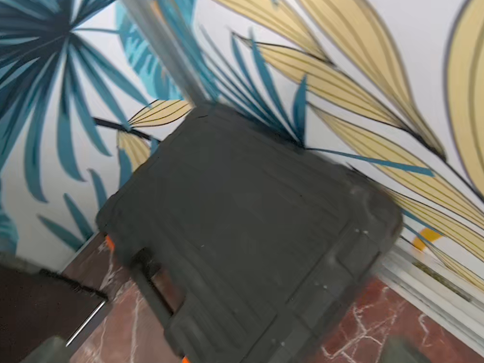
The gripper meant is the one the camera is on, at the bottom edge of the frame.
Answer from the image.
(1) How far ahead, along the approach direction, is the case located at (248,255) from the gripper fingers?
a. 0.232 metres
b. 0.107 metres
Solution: a.
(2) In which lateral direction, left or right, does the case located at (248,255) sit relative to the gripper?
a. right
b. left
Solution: a.
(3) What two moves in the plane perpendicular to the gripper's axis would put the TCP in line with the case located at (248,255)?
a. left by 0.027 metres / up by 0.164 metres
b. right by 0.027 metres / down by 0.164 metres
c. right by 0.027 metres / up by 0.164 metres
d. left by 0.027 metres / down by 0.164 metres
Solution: b.
